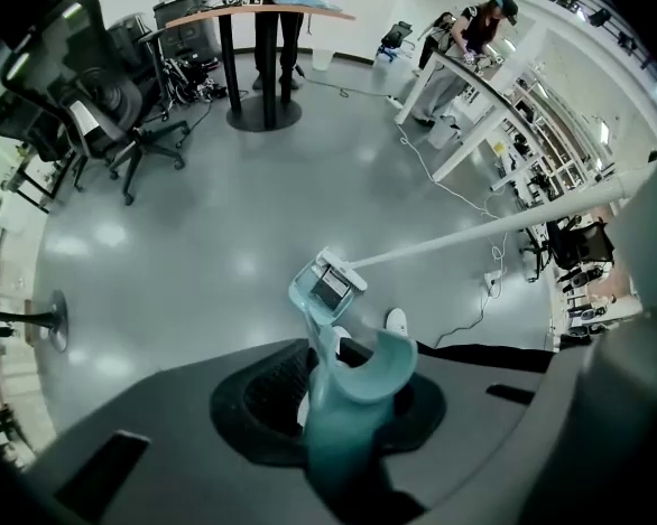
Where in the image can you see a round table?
(265, 52)

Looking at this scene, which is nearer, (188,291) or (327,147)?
(188,291)

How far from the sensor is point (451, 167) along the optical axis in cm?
100.0

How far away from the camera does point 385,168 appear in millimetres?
1085

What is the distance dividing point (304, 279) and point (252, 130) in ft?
3.671

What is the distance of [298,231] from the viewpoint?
835 mm

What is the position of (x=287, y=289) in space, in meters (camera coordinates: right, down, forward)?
(-0.186, 0.124, 0.755)

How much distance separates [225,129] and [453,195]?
73.88 inches

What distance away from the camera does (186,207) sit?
28.95 inches

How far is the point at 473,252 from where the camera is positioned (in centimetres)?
108.3

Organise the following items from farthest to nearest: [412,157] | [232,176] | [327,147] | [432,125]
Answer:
[432,125] > [412,157] > [327,147] > [232,176]

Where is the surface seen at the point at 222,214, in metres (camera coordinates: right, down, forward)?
(-0.548, -0.248, 0.772)

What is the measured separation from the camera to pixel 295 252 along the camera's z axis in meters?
0.805

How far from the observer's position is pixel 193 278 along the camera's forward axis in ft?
2.193

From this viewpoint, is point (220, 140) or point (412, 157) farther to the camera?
point (412, 157)

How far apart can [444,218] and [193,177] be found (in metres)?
1.701

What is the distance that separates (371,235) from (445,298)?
61.6 centimetres

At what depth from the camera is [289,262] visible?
31.01 inches
